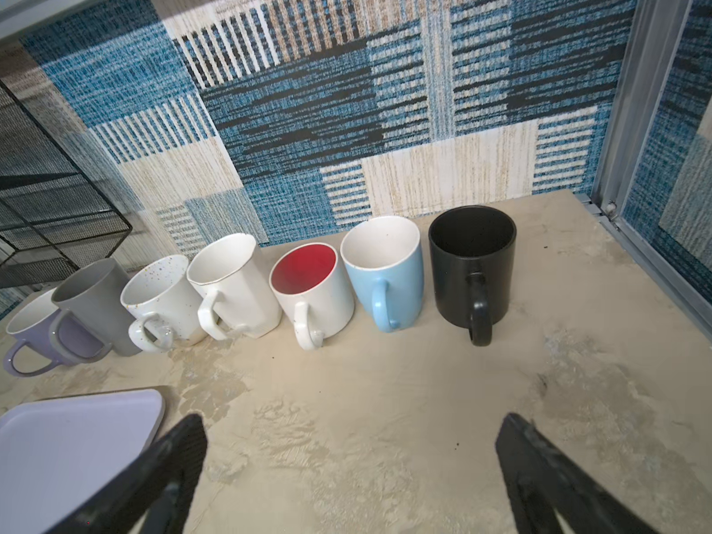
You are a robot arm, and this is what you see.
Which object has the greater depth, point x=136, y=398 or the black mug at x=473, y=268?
Point x=136, y=398
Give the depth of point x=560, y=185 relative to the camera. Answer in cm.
About 46.5 cm
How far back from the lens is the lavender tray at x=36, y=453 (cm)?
About 35.3 cm
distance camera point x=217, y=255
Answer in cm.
About 37.8 cm
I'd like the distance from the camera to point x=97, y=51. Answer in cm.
About 41.1 cm
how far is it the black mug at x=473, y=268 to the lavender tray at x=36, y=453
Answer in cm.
About 53.2 cm
